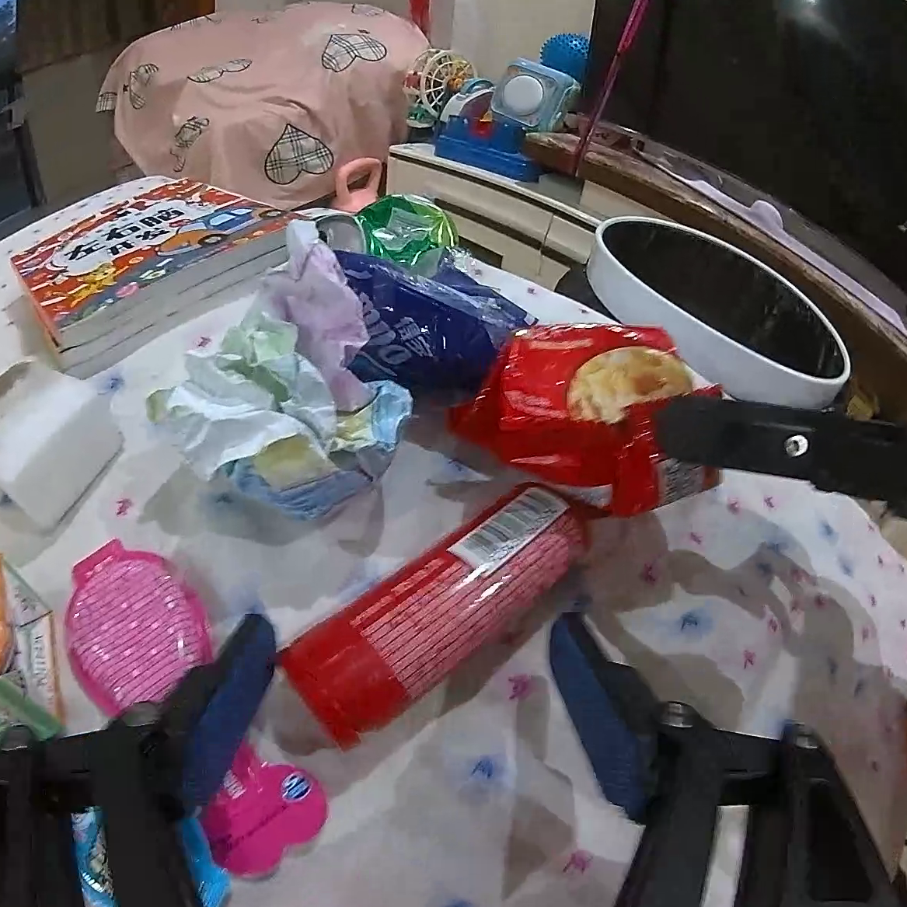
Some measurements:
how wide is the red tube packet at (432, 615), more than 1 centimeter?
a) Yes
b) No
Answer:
a) Yes
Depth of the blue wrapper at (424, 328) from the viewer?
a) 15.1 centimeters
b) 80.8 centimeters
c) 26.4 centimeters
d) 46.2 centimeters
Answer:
a) 15.1 centimeters
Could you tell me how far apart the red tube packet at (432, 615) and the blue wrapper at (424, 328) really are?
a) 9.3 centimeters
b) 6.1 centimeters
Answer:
a) 9.3 centimeters
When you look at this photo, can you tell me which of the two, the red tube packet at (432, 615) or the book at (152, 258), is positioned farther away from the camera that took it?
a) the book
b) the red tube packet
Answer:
a) the book
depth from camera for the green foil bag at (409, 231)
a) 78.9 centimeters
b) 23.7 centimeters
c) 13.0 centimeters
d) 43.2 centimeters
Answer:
b) 23.7 centimeters
